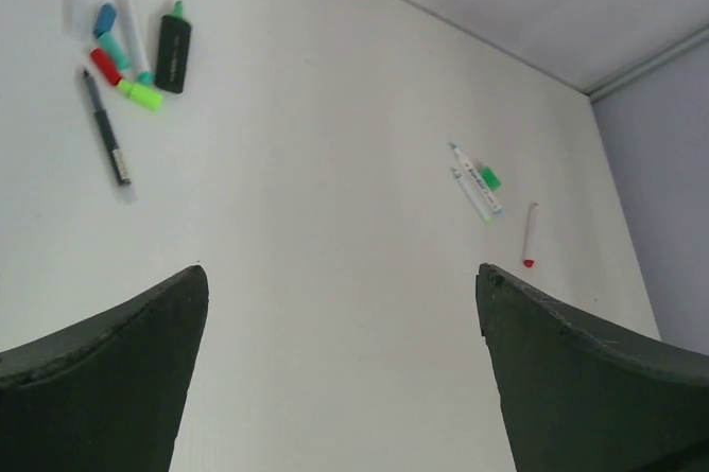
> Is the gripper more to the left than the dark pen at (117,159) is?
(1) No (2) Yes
1
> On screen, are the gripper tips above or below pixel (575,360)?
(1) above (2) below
1
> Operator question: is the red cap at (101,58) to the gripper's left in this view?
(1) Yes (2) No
1
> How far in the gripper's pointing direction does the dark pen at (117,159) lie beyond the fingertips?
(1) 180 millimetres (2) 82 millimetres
1
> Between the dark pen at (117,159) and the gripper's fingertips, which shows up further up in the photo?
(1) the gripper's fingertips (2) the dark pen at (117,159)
2
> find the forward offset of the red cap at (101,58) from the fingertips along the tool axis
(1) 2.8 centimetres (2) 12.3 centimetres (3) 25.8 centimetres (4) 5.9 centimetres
3
